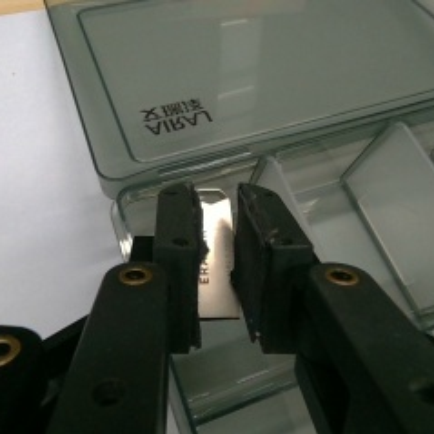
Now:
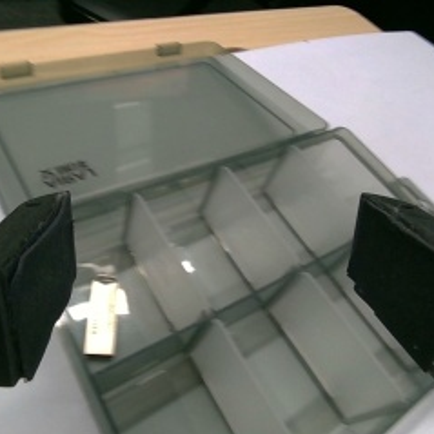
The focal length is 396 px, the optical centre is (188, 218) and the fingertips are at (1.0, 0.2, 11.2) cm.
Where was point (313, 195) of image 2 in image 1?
out of view
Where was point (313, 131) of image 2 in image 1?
out of view
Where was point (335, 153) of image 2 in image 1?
out of view
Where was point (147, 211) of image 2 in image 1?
[284, 179]
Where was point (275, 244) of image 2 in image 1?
out of view
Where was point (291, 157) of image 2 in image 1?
out of view
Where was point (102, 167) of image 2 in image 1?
[216, 107]
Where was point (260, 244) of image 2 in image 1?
out of view
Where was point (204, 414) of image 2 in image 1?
out of view
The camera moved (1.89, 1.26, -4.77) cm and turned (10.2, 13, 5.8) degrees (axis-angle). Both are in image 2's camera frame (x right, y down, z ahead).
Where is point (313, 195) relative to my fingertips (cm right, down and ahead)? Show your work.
Same point in image 1: out of view, so can't triangulate
Estimated depth ≈ 21.6 cm
Right of the camera = (x - centre x) * depth / focal length = (313 - 188) * 21.6 / 396 = 6.8 cm
Down from the camera = (y - centre y) * depth / focal length = (195 - 218) * 21.6 / 396 = -1.3 cm
Offset = (right, down, depth) - fingertips = (6.8, -1.3, 21.6) - (1.0, 0.2, 11.2) = (5.8, -1.5, 10.4) cm
Between the fingers? no
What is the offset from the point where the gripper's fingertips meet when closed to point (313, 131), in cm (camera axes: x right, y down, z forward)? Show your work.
Same point in image 1: out of view, so can't triangulate
Estimated depth ≈ 23.2 cm
Right of the camera = (x - centre x) * depth / focal length = (313 - 188) * 23.2 / 396 = 7.3 cm
Down from the camera = (y - centre y) * depth / focal length = (131 - 218) * 23.2 / 396 = -5.1 cm
Offset = (right, down, depth) - fingertips = (7.3, -5.1, 23.2) - (1.0, 0.2, 11.2) = (6.3, -5.3, 12.0) cm
Between the fingers? no
